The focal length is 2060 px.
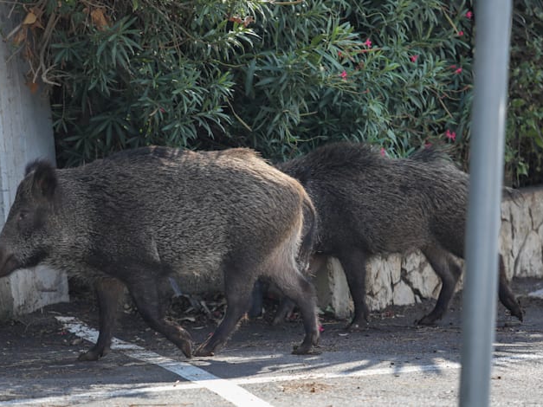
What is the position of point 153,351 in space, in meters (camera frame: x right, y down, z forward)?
(-0.70, 0.87, 12.16)

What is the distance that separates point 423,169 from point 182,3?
2309 millimetres

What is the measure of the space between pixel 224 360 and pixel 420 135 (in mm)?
5679

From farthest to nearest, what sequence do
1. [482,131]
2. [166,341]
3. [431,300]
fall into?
[431,300] > [166,341] > [482,131]

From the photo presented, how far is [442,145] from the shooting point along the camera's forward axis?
1509 cm

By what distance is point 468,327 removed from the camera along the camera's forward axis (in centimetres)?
532

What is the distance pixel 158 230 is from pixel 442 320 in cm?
377

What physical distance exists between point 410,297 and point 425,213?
1887 mm

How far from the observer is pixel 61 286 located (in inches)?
574

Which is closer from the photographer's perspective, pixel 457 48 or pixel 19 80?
pixel 19 80

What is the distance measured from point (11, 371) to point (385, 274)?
540 cm

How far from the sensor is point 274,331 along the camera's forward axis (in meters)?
13.9

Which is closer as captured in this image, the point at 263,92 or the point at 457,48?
the point at 263,92

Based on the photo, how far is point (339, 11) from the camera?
1548 cm

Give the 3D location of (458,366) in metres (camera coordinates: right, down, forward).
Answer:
(0.95, 0.83, 10.49)

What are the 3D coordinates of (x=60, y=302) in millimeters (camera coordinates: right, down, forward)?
(-1499, 704, 14608)

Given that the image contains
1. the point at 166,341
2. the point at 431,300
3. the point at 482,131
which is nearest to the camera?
the point at 482,131

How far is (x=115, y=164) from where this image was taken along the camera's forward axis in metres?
11.8

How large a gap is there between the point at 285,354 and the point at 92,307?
317 cm

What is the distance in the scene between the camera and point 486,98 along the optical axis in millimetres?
5176

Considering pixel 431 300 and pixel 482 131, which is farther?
pixel 431 300

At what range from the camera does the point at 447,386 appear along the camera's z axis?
954 cm

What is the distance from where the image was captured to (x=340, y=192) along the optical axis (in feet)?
46.9
